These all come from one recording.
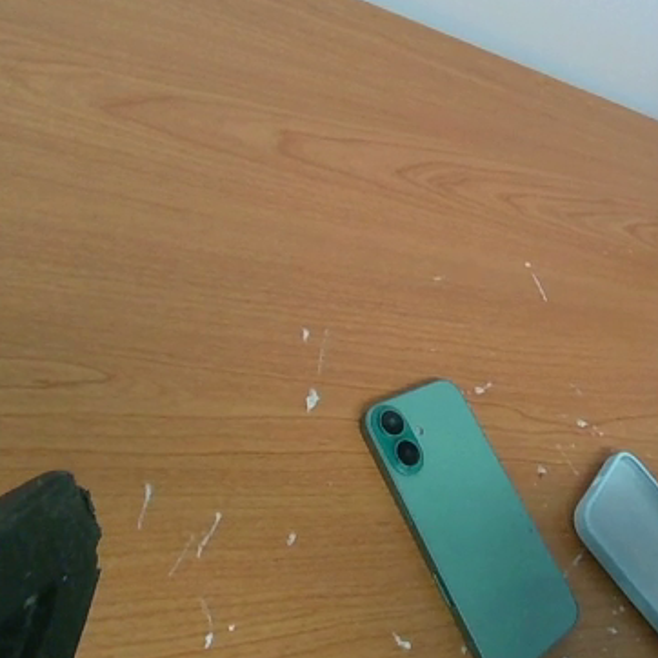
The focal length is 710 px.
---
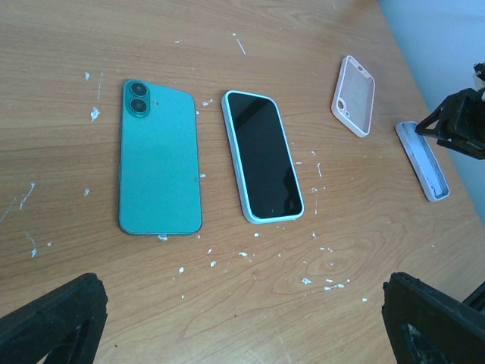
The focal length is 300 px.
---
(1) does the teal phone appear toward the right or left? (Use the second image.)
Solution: left
